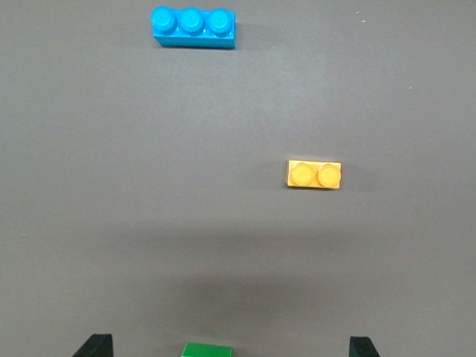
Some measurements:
**Question:** With only rightward moves allowed in the camera's view, which of the blue brick at (189, 27) or the yellow block at (304, 173) should be moved to close the gap between them?
**Answer:** the blue brick

**Question:** After rotating the image 180 degrees, would the blue brick at (189, 27) be shown higher than the yellow block at (304, 173)?
**Answer:** no

**Question:** Suppose you tipped the photo onto its side so its top edge faced right. Which of the yellow block at (304, 173) or the blue brick at (189, 27) would sit nearer the right edge?
**Answer:** the blue brick

**Question:** To stop the yellow block at (304, 173) from being pushed sideways into the blue brick at (189, 27), which side of the yellow block at (304, 173) should a stopper go on, right or left, as the camera sees it?
**Answer:** left

